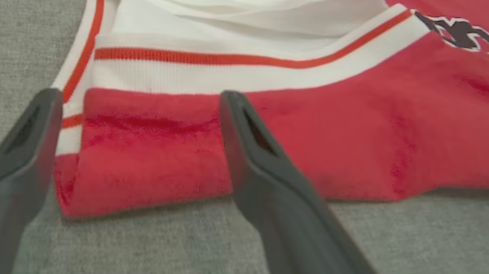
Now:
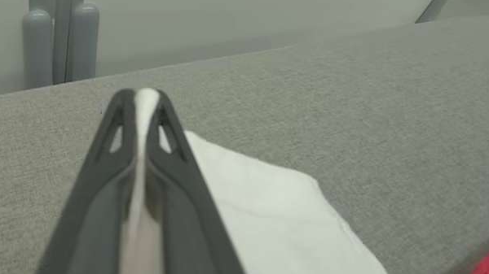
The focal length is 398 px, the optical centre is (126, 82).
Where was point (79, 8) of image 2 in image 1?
out of view
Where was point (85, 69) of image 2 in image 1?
out of view
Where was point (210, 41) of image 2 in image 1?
out of view
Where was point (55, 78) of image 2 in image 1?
out of view
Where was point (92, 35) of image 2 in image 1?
out of view
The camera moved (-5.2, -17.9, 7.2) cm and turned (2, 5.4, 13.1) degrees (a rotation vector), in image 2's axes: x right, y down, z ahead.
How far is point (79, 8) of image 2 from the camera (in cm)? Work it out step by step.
In image 1: out of view, so can't triangulate
Depth: about 56.5 cm
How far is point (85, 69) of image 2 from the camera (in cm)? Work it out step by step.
In image 1: out of view, so can't triangulate
Depth: about 63.8 cm
